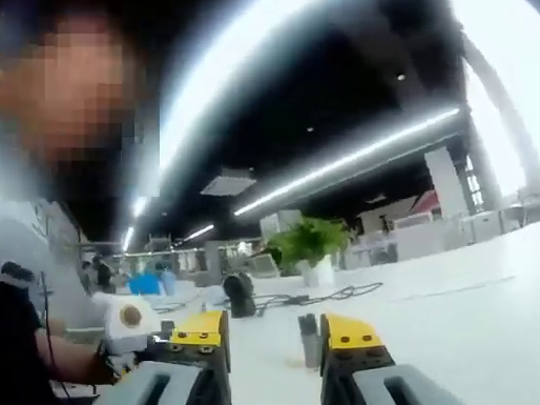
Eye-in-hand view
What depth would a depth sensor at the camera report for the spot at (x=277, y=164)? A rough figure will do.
Around 13ft
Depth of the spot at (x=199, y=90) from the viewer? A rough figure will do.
Around 7ft
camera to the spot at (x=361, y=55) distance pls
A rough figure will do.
Around 6ft
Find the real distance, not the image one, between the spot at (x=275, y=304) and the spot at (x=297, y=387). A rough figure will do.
Around 2ft
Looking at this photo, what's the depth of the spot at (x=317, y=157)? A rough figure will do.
Around 13ft
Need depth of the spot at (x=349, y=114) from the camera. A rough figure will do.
Around 10ft
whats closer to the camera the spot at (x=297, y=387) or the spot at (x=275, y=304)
The spot at (x=297, y=387)
